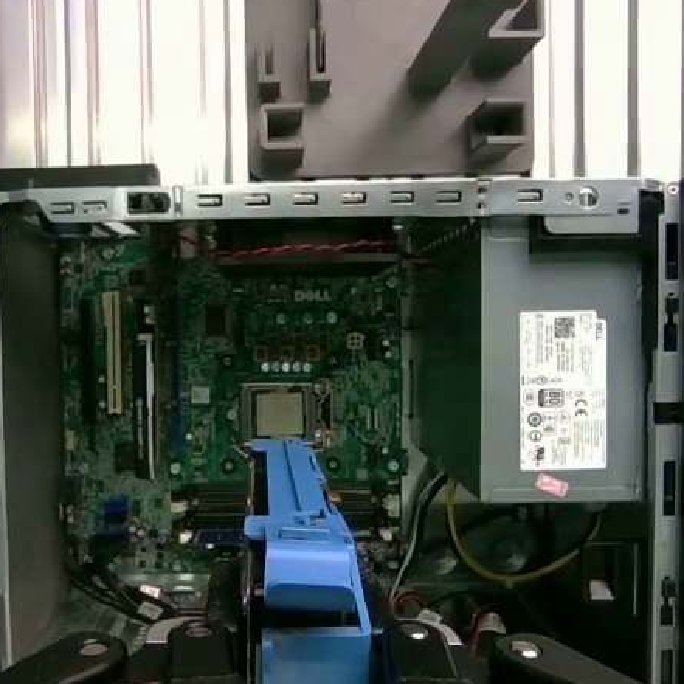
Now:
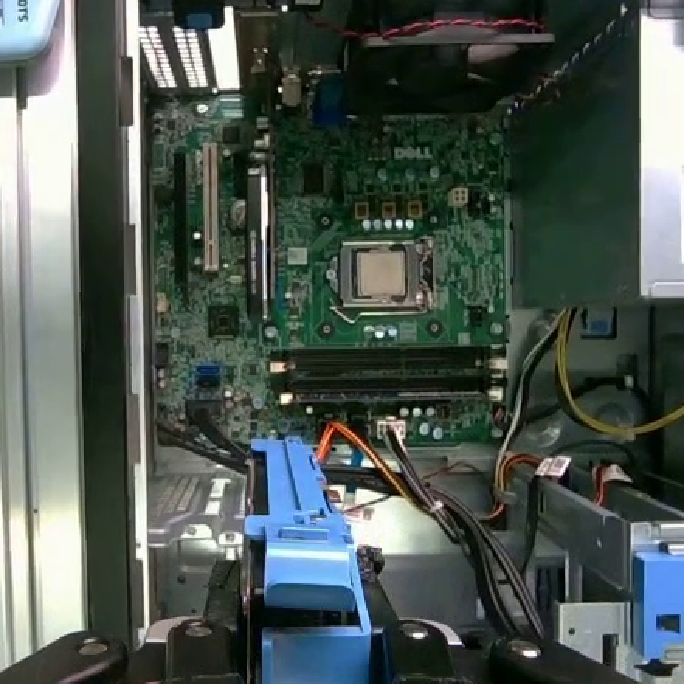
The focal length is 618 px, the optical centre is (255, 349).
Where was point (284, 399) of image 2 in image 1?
[184, 538]
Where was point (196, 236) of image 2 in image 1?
[101, 379]
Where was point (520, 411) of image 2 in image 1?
[415, 543]
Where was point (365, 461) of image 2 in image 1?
hidden
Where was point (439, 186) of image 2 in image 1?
[338, 328]
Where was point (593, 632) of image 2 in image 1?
out of view
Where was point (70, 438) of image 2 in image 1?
out of view
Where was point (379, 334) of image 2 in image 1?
hidden
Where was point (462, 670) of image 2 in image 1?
on the gripper
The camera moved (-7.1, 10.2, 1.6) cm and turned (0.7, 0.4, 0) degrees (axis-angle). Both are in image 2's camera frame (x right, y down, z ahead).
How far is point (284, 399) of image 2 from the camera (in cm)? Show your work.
Match in image 1: (184, 538)
Lens distortion: small
Without the rotation = (184, 538) rotated by (-0.7, -0.4, 0) degrees = (179, 546)
Shift in y = 546 - 399 = 147 px
Pixels from centre = 546 - 349 = 197 px
Depth = (focal length * move down - pixels from centre * move ahead) / shift = (618 * 10.2 - 197 * 1.6) / 147 = (6303.6 - 315.2) / 147 = 5988.4 / 147 = 40.7 cm
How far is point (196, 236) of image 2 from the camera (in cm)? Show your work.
Match in image 1: (101, 379)
Lens distortion: small
Without the rotation = (101, 379) rotated by (-0.7, -0.4, 0) degrees = (96, 387)
Shift in y = 387 - 236 = 151 px
Pixels from centre = 387 - 349 = 38 px
Depth = (focal length * move down - pixels from centre * move ahead) / shift = (618 * 10.2 - 38 * 1.6) / 151 = (6303.6 - 60.8) / 151 = 6242.8 / 151 = 41.3 cm
